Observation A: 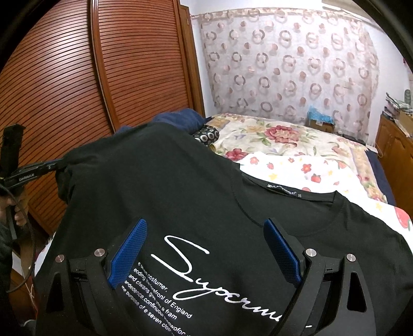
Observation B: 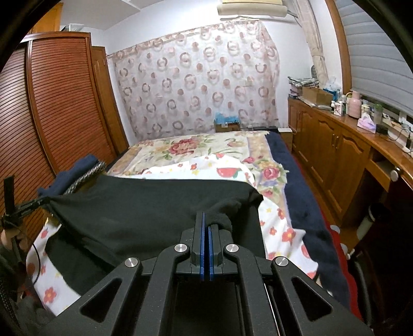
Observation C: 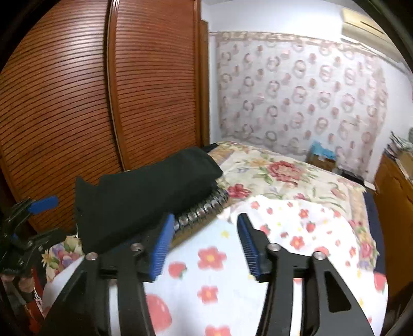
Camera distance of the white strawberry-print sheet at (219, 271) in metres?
0.237 m.
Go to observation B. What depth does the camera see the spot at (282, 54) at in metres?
1.408 m.
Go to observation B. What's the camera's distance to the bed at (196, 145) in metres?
1.328 m.
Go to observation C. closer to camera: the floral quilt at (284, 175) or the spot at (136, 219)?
The spot at (136, 219).
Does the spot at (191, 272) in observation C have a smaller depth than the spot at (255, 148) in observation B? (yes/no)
Yes.
